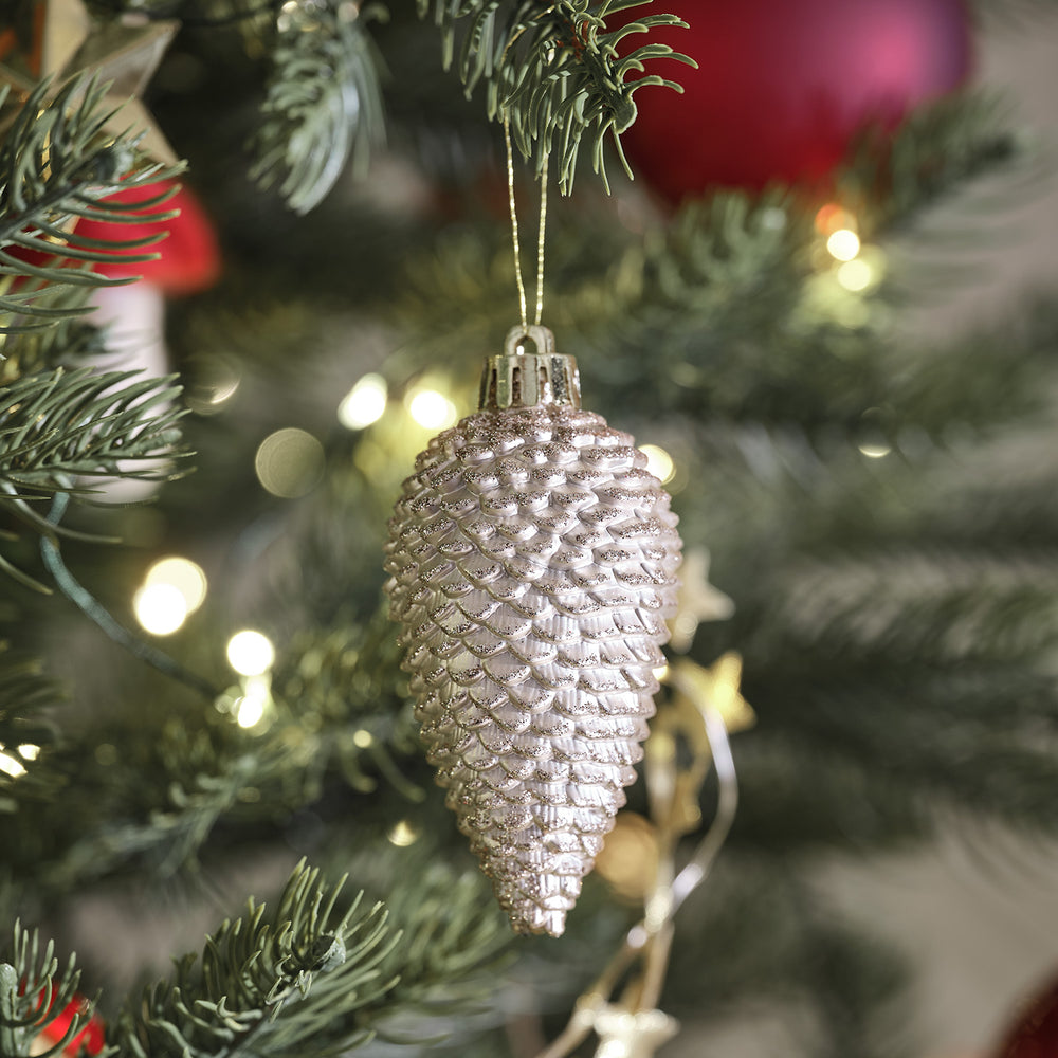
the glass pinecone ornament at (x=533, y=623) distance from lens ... 22.7cm
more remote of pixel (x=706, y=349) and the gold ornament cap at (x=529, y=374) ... pixel (x=706, y=349)
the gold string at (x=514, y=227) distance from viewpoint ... 23.8cm
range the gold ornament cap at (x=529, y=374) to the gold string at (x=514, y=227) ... 2.3cm
